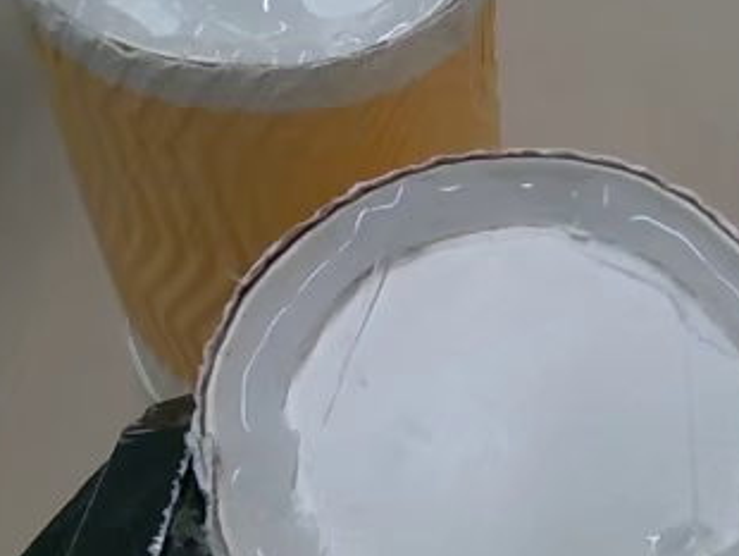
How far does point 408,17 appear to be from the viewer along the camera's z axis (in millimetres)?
98

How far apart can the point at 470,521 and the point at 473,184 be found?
30 millimetres

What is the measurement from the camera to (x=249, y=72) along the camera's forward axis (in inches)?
3.72

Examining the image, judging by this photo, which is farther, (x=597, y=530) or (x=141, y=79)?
(x=141, y=79)

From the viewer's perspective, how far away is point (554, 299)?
0.08 metres

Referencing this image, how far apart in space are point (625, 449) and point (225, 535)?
0.03 metres

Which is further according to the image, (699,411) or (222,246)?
(222,246)

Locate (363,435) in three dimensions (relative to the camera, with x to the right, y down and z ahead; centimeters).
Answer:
(0.0, 1.2, 7.1)

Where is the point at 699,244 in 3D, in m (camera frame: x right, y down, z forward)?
(0.028, -0.003, 0.078)

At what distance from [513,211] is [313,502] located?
0.101 ft

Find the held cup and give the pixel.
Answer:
[525, 449]

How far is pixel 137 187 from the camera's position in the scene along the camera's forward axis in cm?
11.1

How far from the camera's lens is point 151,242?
0.12 meters

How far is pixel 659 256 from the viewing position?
7.8 cm

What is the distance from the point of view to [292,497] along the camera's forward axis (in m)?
0.07

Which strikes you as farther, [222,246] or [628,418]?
[222,246]

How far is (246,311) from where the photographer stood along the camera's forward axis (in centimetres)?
7.7
